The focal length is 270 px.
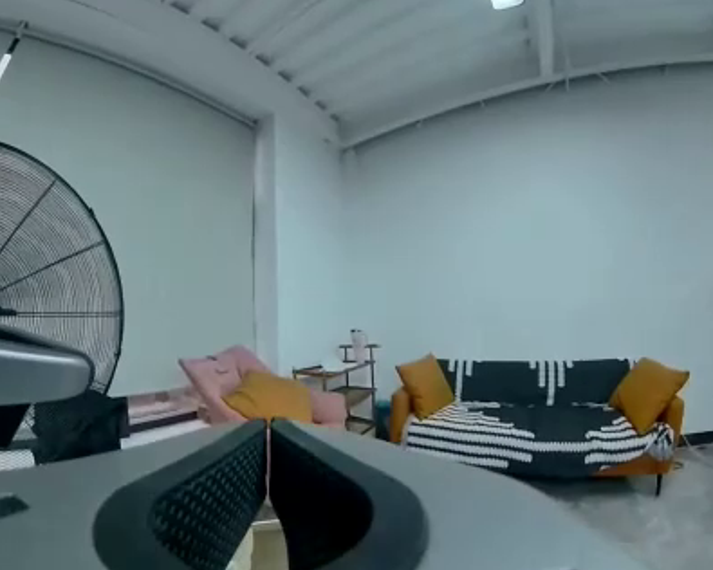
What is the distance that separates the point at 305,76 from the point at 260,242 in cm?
143.3

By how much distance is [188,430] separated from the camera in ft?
3.927

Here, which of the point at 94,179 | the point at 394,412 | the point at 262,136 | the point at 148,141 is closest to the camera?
the point at 94,179

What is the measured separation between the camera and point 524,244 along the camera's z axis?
197.2cm

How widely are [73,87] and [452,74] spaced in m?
2.677

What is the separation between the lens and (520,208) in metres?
1.995

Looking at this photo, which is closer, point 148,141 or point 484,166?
point 148,141

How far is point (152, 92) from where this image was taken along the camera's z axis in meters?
1.148

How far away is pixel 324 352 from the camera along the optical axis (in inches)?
81.40

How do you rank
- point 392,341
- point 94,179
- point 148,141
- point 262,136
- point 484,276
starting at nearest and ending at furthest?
point 94,179 < point 148,141 < point 262,136 < point 484,276 < point 392,341

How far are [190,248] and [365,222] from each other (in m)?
1.659

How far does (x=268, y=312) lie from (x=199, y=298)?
46.2 centimetres

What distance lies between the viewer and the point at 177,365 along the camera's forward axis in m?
1.209

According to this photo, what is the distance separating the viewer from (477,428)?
1.446 m

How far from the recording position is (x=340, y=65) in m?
1.828

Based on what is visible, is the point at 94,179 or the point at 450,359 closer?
the point at 94,179

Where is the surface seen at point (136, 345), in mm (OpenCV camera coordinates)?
(-1053, 304, 1017)

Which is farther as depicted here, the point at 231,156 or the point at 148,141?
the point at 231,156

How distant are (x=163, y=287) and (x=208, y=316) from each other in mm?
329

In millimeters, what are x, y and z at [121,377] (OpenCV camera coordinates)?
(-1088, 460, 935)

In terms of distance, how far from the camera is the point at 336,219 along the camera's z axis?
8.061ft

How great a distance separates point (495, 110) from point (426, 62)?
68.8 centimetres

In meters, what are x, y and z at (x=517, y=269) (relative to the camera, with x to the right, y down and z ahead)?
(1.185, -0.112, 1.991)
